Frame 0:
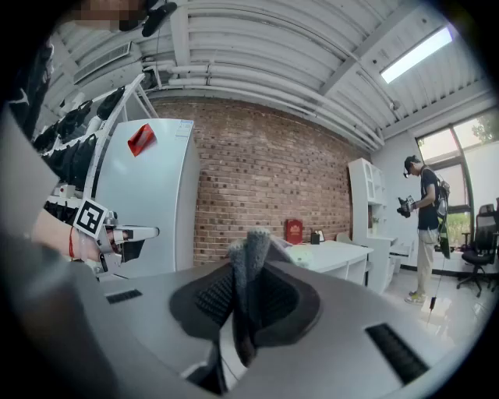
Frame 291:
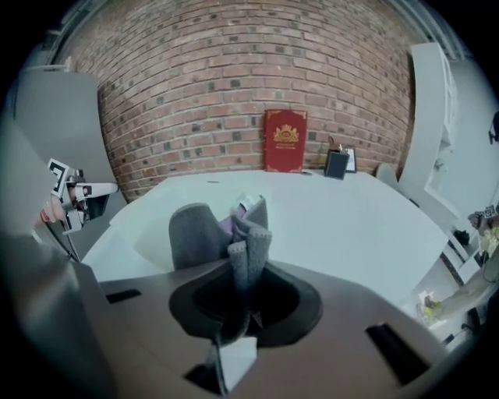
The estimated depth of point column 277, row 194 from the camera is 384mm.
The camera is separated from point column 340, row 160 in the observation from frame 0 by 1645mm.
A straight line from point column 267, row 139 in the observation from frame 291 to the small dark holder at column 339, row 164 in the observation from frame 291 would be 334mm long.
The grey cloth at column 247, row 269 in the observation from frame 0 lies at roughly 86mm from the camera.
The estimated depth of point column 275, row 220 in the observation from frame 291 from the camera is 281mm.
